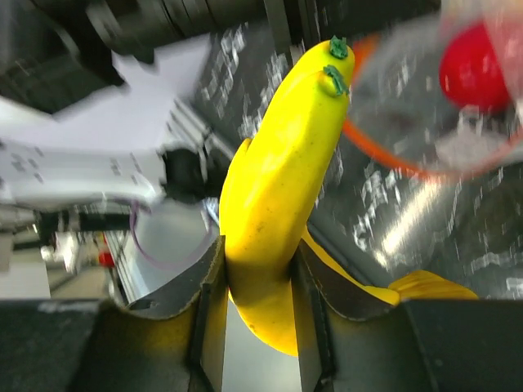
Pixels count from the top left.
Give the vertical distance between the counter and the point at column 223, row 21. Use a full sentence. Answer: Measured up from the counter, the point at column 223, row 21 is at 25.7 cm.
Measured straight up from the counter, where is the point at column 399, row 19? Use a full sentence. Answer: Relative to the counter, the height of the point at column 399, row 19 is 17.2 cm.
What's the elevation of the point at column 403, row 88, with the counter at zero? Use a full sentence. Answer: Relative to the counter, the height of the point at column 403, row 88 is 0.0 cm.
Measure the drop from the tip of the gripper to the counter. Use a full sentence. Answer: The tool tip's height over the counter is 26.1 cm.
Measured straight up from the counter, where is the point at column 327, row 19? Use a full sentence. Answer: The point at column 327, row 19 is 21.0 cm above the counter.
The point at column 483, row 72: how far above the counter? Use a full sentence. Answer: The point at column 483, row 72 is 6.2 cm above the counter.
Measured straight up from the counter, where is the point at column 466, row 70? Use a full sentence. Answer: The point at column 466, row 70 is 6.3 cm above the counter.
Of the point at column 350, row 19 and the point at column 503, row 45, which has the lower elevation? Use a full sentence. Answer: Of the point at column 350, row 19 and the point at column 503, row 45, the point at column 503, row 45 is lower.
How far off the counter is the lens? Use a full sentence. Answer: The camera is 36.3 cm above the counter.
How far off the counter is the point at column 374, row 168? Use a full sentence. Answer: Relative to the counter, the height of the point at column 374, row 168 is 0.0 cm.
